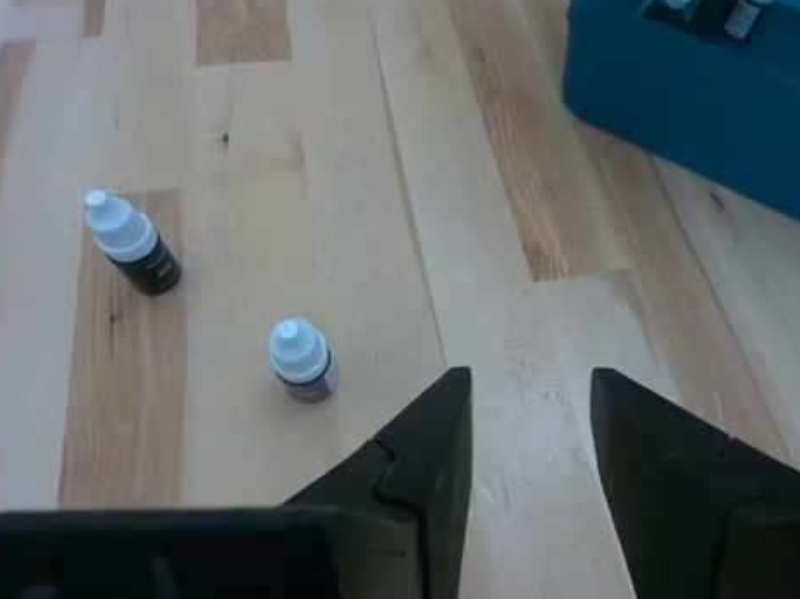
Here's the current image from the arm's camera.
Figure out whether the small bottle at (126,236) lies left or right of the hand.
left

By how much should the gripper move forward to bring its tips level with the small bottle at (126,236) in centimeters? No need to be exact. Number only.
8

